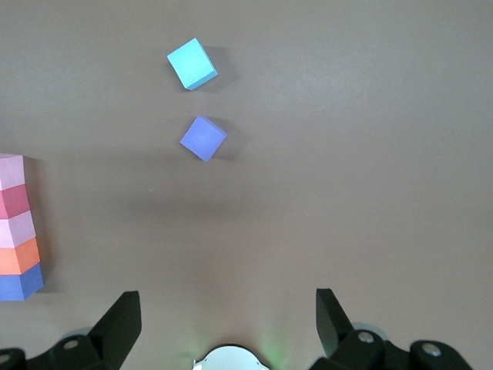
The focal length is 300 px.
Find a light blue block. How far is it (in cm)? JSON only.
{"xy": [190, 62], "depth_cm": 50.6}
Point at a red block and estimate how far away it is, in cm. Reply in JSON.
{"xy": [14, 203], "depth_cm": 60.1}
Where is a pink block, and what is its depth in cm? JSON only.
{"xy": [16, 229], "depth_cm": 60.9}
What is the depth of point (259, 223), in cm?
63.2
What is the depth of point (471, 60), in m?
0.540
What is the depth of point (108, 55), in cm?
56.3
